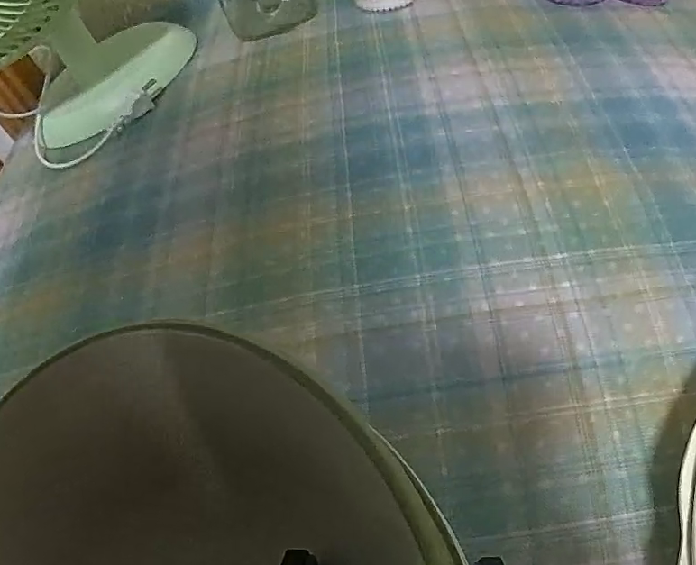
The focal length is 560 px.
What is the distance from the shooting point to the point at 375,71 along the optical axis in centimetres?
38.0

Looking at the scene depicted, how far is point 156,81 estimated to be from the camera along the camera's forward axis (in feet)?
1.389

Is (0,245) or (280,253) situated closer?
(280,253)

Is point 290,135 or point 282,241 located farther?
point 290,135

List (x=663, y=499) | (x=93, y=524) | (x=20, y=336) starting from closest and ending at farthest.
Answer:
(x=93, y=524)
(x=663, y=499)
(x=20, y=336)

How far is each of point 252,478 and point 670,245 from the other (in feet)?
0.785

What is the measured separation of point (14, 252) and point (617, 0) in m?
0.521

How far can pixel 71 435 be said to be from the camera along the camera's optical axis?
0.359 feet

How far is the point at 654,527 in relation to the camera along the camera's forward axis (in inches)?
6.99

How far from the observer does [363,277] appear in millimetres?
276

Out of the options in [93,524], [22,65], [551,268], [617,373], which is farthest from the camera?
[22,65]

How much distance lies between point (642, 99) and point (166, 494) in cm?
35.1

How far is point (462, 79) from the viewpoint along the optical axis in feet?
1.165

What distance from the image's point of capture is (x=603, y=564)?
0.575 ft

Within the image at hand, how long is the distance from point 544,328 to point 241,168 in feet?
0.699

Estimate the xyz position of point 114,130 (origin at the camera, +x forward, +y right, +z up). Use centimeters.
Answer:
(41.3, -18.6, 13.3)

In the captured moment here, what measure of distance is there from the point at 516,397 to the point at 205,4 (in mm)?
513

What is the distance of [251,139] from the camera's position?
14.39 inches

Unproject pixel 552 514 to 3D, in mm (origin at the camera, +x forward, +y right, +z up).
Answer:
(192, 80, -87)

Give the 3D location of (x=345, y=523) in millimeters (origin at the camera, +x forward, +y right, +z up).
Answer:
(91, -1, -42)

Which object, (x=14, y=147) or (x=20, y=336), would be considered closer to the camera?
(x=20, y=336)

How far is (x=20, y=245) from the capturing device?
0.379 meters

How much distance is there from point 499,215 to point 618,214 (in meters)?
0.063
